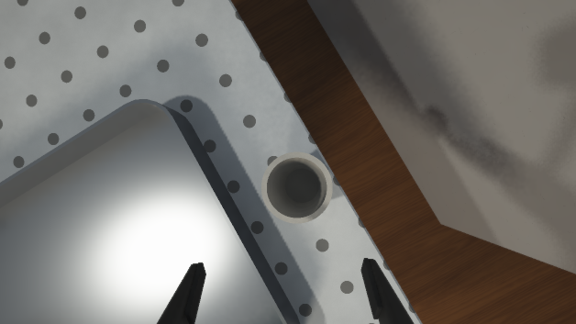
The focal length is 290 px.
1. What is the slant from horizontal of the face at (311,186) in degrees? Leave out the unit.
0
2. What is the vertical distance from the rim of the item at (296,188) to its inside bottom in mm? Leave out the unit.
67
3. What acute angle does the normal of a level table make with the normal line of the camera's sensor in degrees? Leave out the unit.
7
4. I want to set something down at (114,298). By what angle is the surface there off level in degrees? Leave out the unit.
0
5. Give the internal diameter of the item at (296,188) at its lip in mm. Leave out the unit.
44
